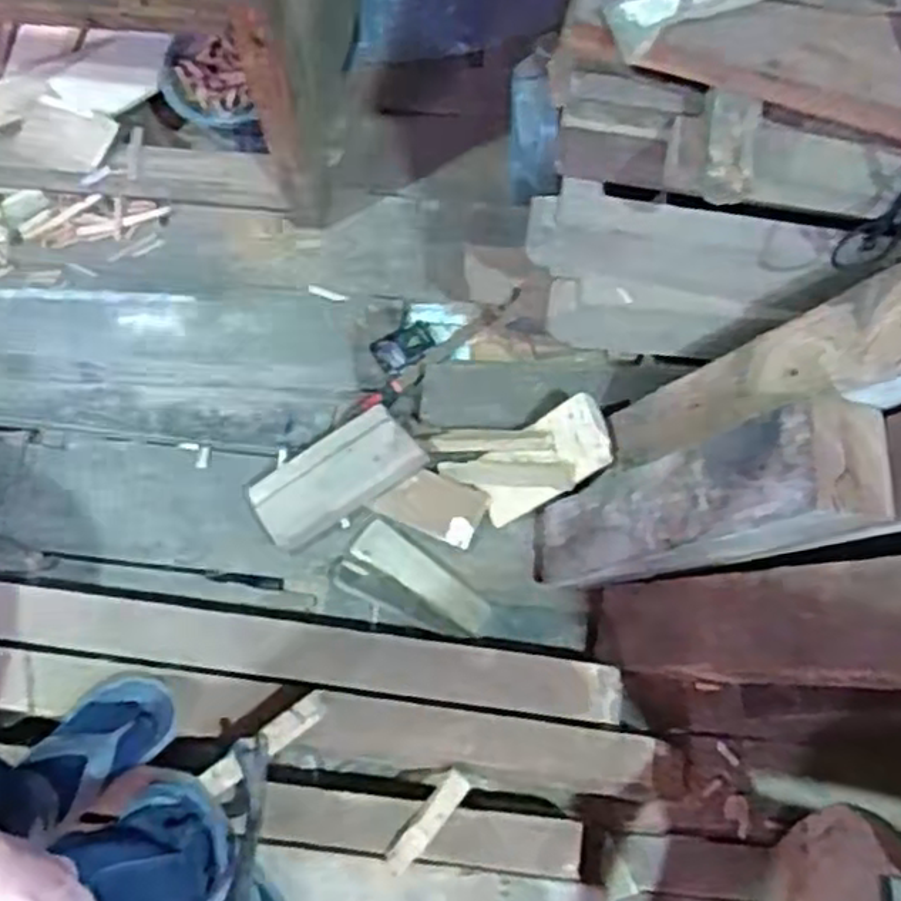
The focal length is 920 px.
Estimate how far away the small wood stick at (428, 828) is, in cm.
110.5
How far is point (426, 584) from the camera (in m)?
1.324
